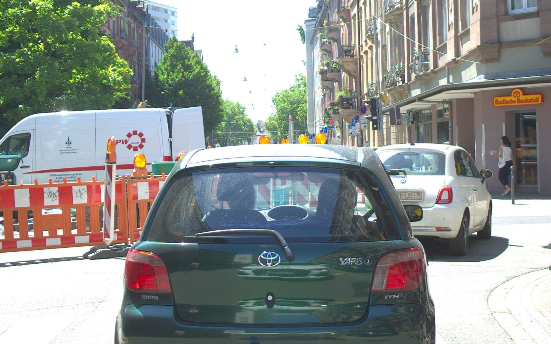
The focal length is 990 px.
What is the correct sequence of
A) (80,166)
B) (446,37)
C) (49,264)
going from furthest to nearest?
(446,37)
(80,166)
(49,264)

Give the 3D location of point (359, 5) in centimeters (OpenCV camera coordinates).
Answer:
(592, -1172, 6980)

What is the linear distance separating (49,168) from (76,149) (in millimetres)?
840

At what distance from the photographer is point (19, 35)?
113 feet

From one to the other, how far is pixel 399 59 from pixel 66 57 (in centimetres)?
1816

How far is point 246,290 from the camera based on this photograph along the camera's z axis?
4.56 m

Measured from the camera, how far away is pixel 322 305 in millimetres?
4580

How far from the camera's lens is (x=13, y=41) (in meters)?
32.9

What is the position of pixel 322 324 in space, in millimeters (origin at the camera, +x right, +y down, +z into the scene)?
(218, 704, 4599)

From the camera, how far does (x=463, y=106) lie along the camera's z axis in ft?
108

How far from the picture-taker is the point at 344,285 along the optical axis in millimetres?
4591

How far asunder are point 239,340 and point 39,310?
530 cm

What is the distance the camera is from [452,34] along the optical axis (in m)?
36.4

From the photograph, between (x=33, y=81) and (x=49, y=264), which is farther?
(x=33, y=81)

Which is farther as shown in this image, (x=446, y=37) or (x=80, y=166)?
(x=446, y=37)

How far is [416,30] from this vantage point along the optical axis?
43.8 metres

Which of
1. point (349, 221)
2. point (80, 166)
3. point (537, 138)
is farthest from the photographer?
point (537, 138)

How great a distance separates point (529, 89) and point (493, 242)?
44.7 ft

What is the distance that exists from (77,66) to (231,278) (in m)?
31.2

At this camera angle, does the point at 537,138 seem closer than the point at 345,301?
No

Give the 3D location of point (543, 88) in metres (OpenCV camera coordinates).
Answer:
(7.46, -2.31, 27.53)

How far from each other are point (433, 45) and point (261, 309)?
36558mm

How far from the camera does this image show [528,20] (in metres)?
28.0
